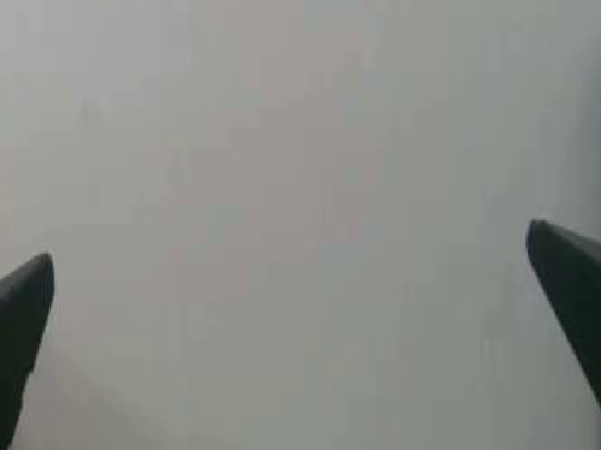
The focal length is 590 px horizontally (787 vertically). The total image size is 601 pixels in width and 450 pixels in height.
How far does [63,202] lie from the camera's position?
0.67 metres

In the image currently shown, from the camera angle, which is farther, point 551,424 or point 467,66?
point 551,424

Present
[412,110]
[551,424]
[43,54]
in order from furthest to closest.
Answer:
[551,424], [412,110], [43,54]

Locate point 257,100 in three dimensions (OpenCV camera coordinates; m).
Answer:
(-0.053, -0.112, 0.695)

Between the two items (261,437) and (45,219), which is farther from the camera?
(261,437)

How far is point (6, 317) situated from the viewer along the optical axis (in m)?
0.10

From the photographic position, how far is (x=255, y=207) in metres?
0.72

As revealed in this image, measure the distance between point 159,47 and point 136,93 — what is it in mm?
48

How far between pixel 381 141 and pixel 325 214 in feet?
0.32

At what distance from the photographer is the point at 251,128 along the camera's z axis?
27.56 inches

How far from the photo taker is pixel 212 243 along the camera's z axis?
716 mm

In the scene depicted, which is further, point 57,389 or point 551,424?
point 551,424

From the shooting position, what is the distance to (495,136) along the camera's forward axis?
2.497ft

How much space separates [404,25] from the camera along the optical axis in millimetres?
713

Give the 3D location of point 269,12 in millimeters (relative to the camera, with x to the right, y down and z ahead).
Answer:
(-38, -187, 680)

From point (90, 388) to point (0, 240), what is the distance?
17.7 cm

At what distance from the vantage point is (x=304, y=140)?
0.71 meters

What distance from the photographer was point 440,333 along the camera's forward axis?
0.80 metres

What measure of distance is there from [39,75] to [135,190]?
0.15 meters

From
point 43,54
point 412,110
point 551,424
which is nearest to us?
point 43,54

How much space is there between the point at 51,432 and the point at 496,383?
1.939ft

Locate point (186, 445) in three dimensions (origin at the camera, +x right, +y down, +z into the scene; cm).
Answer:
(-15.0, 21.5, 75.7)

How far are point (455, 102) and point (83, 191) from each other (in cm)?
46.2
